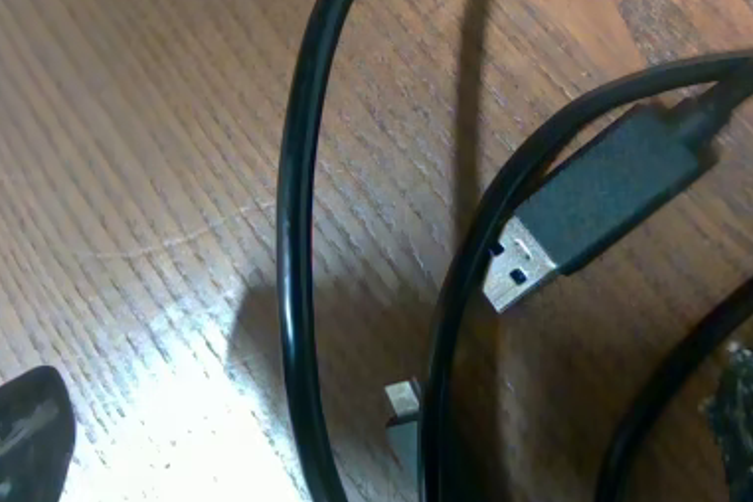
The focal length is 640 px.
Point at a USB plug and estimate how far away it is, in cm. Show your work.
Pixel: (639, 163)
Edges: (485, 282), (687, 126)
Apparent size = √((687 - 485)² + (282 - 126)²) = 255 px
Physical size ≈ 4.2 cm
Depth = focal length · physical size / apparent size = 640 · 4.2 / 255 = 10.5 cm
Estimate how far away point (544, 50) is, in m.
0.11
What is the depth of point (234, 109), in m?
0.13
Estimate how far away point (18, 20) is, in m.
0.14
